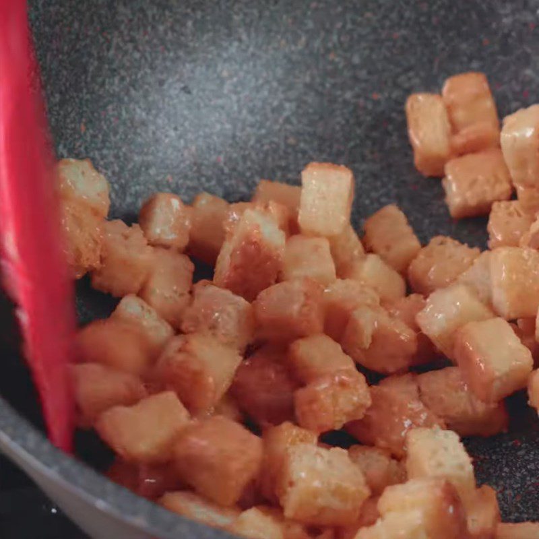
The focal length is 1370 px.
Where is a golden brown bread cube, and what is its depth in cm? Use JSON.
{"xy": [393, 415], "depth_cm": 31.5}
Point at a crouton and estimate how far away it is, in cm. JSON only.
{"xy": [144, 428], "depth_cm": 28.3}
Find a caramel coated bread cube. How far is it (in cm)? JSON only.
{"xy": [217, 458], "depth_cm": 28.2}
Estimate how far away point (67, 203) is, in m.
0.32
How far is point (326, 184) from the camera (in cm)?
34.4
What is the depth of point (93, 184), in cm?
33.1
